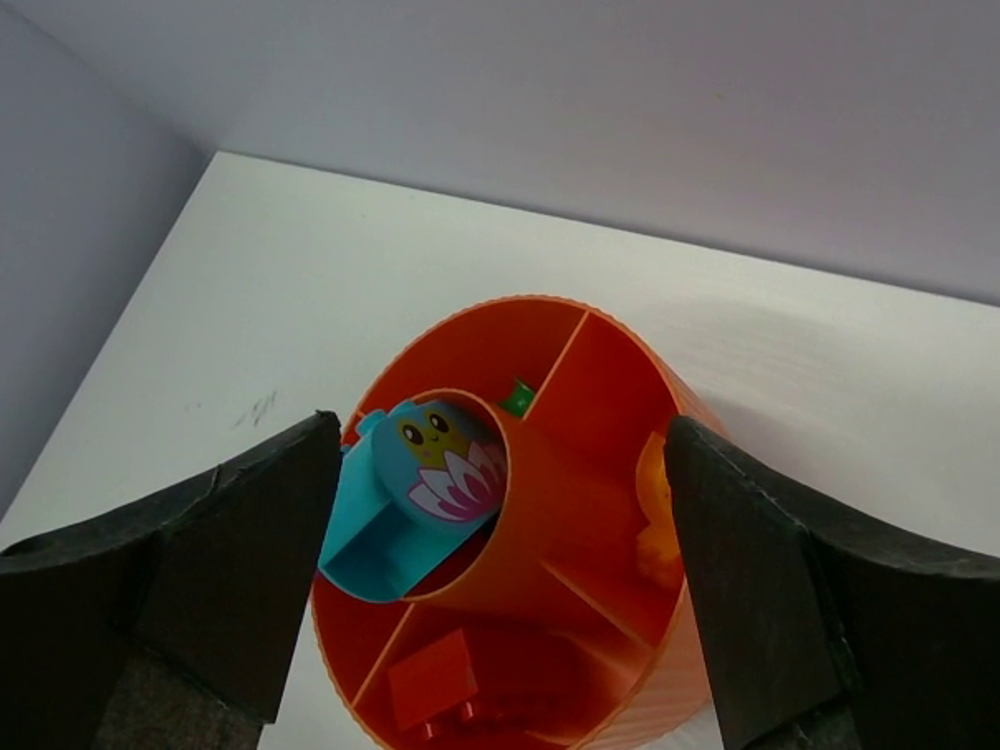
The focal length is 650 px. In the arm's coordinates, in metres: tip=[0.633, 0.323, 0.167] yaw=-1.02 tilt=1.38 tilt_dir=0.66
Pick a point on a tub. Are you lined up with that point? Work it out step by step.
Tub: at (595, 386)
Spot straight below the gripper: (653, 518)
Offset right in the image ≈ -0.004 m
Offset up in the image ≈ 0.038 m
Image right, in the arm's axes = (cos(yaw), sin(yaw)) = (cos(-1.02), sin(-1.02)) = (0.523, -0.852)
Image up, in the arm's axes = (-sin(yaw), cos(yaw)) = (0.852, 0.523)
Move = offset right × image right + offset up × image up = -0.004 × (0.523, -0.852) + 0.038 × (0.852, 0.523) = (0.030, 0.023) m
New position = tip + move = (0.633, 0.323) + (0.030, 0.023) = (0.663, 0.346) m
Distance to move = √(0.030² + 0.023²) = 0.038 m
Lined up (within 0.02 m)? 0.038 ≥ 0.02, so no
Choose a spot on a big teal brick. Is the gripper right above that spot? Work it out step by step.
Big teal brick: at (413, 489)
Spot straight below the gripper: (653, 518)
Offset right in the image ≈ -0.025 m
Offset up in the image ≈ -0.010 m (measured in the arm's xy plane; from this camera angle, the point appears above the landing spot)
Image right, in the arm's axes = (cos(yaw), sin(yaw)) = (cos(-1.02), sin(-1.02)) = (0.523, -0.852)
Image up, in the arm's axes = (-sin(yaw), cos(yaw)) = (0.852, 0.523)
Move = offset right × image right + offset up × image up = -0.025 × (0.523, -0.852) + (-0.010) × (0.852, 0.523) = (-0.022, 0.016) m
New position = tip + move = (0.633, 0.323) + (-0.022, 0.016) = (0.611, 0.339) m
Distance to move = √((-0.022)² + 0.016²) = 0.027 m
Lined up (within 0.02 m)? 0.027 ≥ 0.02, so no
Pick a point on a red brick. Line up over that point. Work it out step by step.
Red brick: at (431, 681)
Spot straight below the gripper: (653, 518)
Offset right in the image ≈ -0.056 m
Offset up in the image ≈ -0.051 m
Image right, in the arm's axes = (cos(yaw), sin(yaw)) = (cos(-1.02), sin(-1.02)) = (0.523, -0.852)
Image up, in the arm's axes = (-sin(yaw), cos(yaw)) = (0.852, 0.523)
Move = offset right × image right + offset up × image up = -0.056 × (0.523, -0.852) + (-0.051) × (0.852, 0.523) = (-0.073, 0.021) m
New position = tip + move = (0.633, 0.323) + (-0.073, 0.021) = (0.560, 0.344) m
Distance to move = √((-0.073)² + 0.021²) = 0.076 m
Lined up before the move (within 0.02 m)? 0.076 ≥ 0.02, so no
